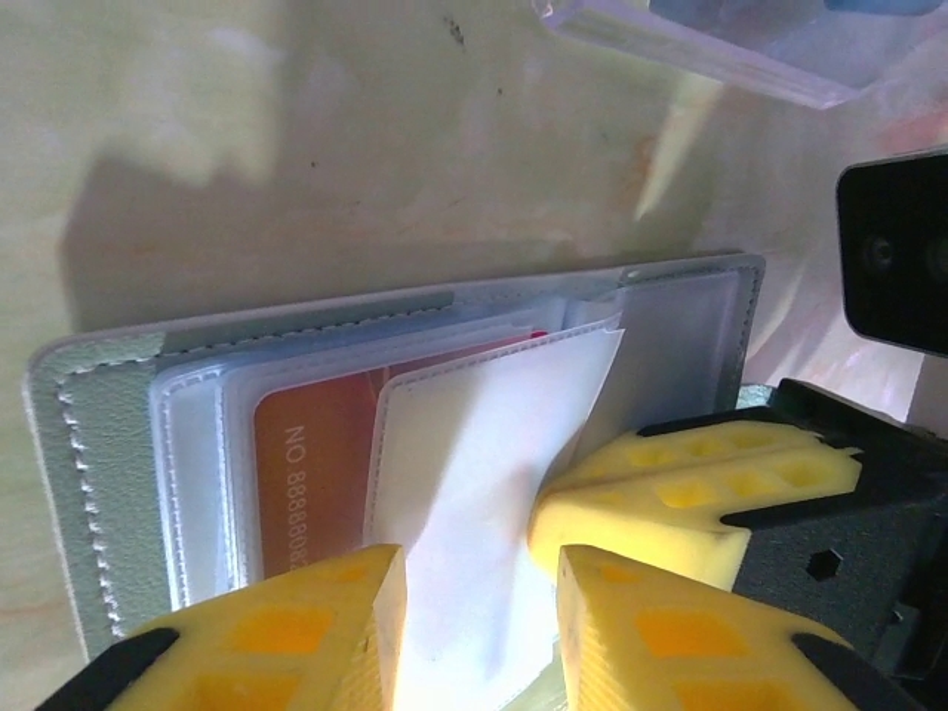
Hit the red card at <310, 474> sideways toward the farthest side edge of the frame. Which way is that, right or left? right
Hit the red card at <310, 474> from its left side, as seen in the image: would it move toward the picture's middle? yes
